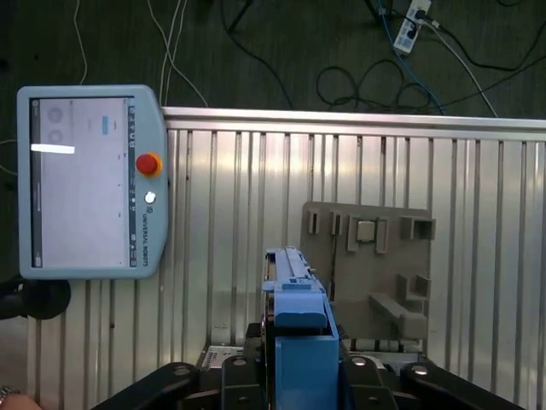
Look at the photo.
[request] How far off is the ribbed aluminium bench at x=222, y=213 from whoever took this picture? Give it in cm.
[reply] 55.5 centimeters.
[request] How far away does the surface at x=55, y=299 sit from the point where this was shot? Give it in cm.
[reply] 54.0 centimeters.
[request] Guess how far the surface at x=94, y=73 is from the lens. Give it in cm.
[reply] 139.9 centimeters.
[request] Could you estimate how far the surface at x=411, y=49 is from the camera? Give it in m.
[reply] 1.407 meters.
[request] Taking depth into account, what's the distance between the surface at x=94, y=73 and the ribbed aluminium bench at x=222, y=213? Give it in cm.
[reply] 121.4 centimeters.
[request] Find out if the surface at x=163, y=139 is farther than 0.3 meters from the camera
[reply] Yes.
